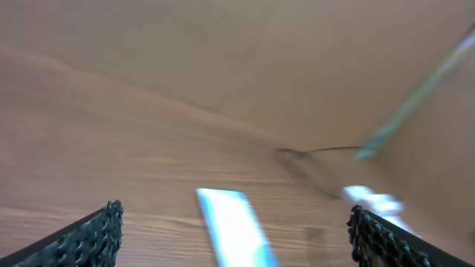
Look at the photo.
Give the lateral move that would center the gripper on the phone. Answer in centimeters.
0.5 cm right.
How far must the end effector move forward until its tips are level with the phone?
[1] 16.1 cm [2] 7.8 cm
1
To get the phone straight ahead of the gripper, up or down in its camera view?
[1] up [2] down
2
